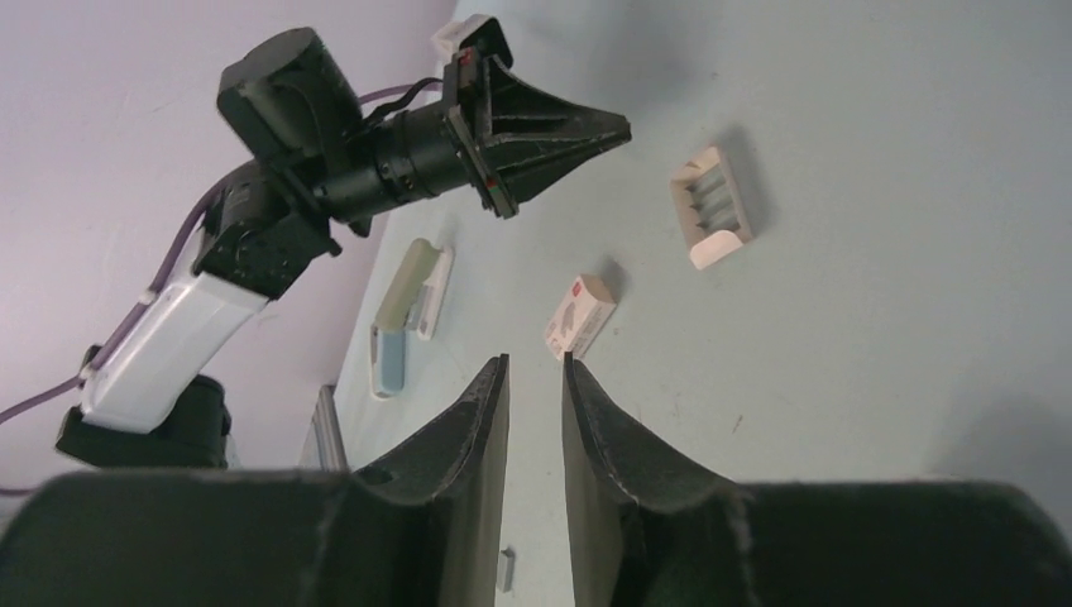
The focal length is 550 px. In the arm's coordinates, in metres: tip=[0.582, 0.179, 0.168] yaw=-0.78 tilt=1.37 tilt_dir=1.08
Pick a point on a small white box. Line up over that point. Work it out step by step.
Small white box: pixel (585, 309)
Where the gripper would land: (823, 409)
Error right in the image ≈ -0.132 m
Error up in the image ≈ 0.078 m
Image right, in the arm's axes = (cos(yaw), sin(yaw)) = (cos(-0.78), sin(-0.78)) = (0.711, -0.703)
Image up, in the arm's axes = (-sin(yaw), cos(yaw)) = (0.703, 0.711)
Move = error right * image right + error up * image up = -0.132 * (0.711, -0.703) + 0.078 * (0.703, 0.711) = (-0.039, 0.148) m
Target = tip + move = (0.582, 0.179) + (-0.039, 0.148) = (0.543, 0.327) m
Length of the move = sqrt((-0.039)^2 + 0.148^2) = 0.153 m
Lined up to begin with (within 0.02 m)? 0.153 >= 0.02, so no
